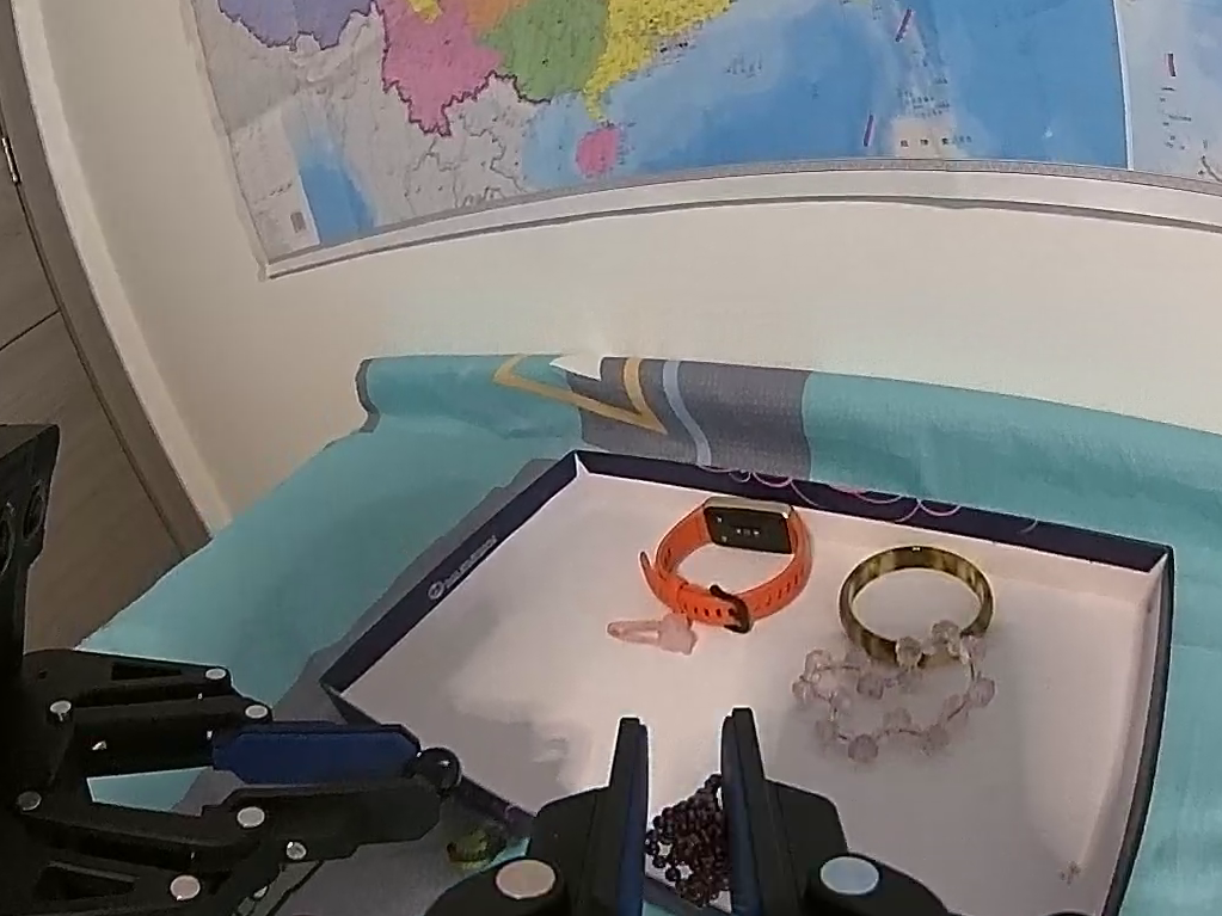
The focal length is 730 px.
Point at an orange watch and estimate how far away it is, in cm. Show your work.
Position in the image: (724, 522)
Endpoints: (671, 609), (797, 515)
Span in the image = √((797 − 671)² + (609 − 515)²) = 157 px
True span ≈ 6.8 cm
Depth = focal length × true span / span in the image = 730 × 6.8 / 157 = 31.6 cm
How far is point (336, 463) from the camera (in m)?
0.55
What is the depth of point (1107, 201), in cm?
24.1
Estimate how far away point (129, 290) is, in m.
1.01
